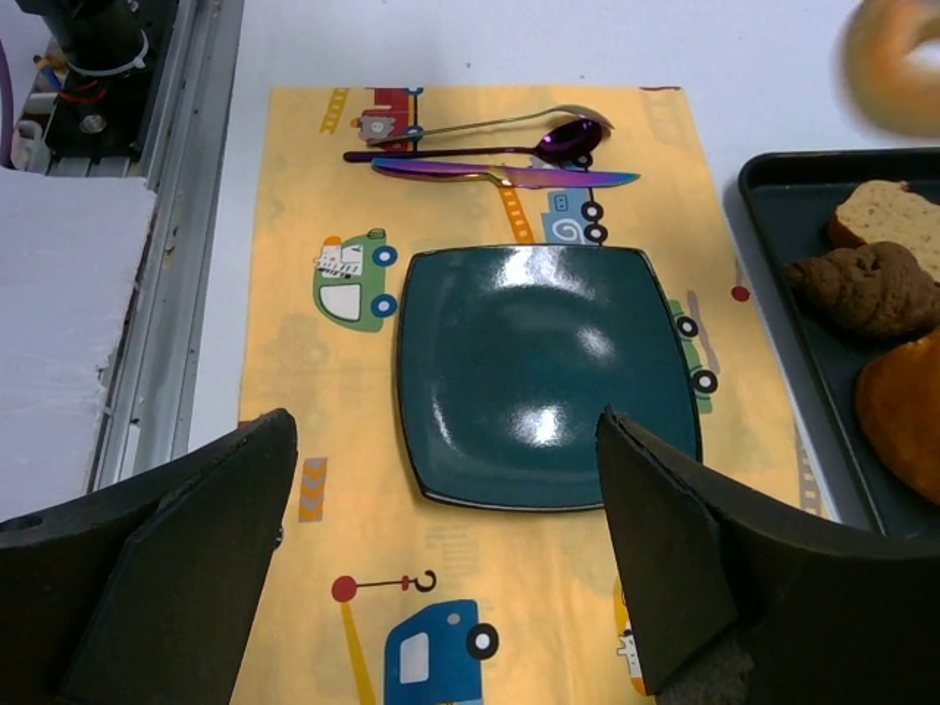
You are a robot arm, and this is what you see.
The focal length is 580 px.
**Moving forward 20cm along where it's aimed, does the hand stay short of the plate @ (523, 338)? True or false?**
False.

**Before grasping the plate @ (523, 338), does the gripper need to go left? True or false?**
False.

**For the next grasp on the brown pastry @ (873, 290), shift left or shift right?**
Right.

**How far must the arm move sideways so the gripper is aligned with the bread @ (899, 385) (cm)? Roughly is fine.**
Right by 27cm.

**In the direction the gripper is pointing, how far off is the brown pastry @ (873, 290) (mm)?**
200mm.

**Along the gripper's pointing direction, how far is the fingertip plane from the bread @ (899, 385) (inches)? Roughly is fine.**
5in.

